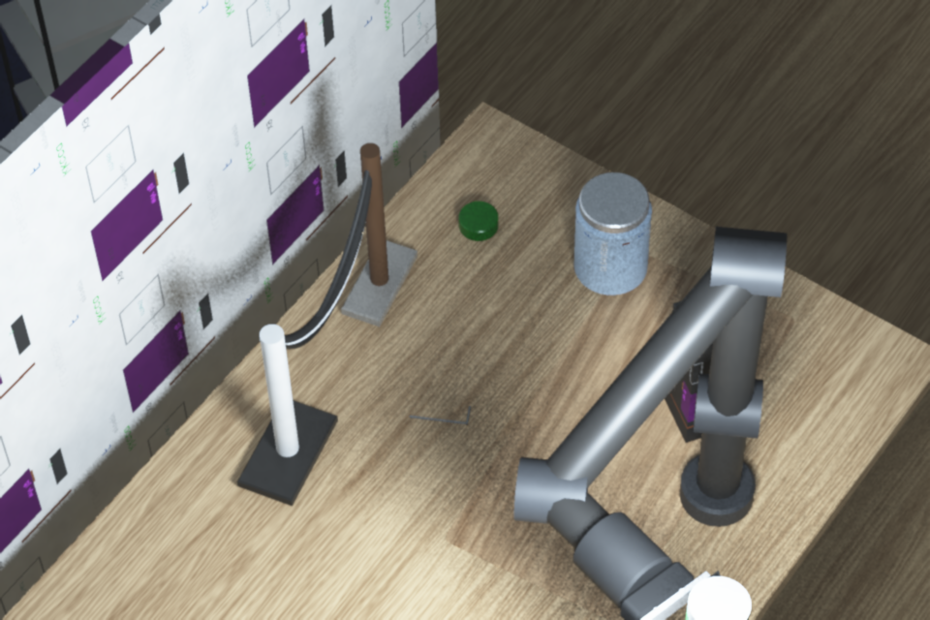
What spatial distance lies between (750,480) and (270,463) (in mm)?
550

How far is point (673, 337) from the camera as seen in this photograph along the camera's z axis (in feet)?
7.928

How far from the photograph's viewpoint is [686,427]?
9.309 feet

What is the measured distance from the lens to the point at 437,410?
2894mm

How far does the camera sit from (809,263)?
12.492 ft

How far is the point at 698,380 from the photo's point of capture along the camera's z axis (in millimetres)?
2646

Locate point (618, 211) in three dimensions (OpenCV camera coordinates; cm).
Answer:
(18.0, -11.5, 288.5)

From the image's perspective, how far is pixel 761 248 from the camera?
7.835ft

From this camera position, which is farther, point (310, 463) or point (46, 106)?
point (310, 463)

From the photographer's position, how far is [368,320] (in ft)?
9.709

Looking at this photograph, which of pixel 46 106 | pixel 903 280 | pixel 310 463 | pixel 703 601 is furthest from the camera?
pixel 903 280

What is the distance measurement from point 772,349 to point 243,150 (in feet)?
2.202

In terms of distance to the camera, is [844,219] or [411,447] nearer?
[411,447]

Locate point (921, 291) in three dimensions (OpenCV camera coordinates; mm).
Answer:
(702, -29, 3774)

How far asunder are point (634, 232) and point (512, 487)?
33.4cm

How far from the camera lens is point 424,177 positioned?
3095 millimetres

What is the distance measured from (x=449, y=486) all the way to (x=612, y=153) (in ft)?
4.011

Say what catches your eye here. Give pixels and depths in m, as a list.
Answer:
- cylinder [479,221]: 3.028 m
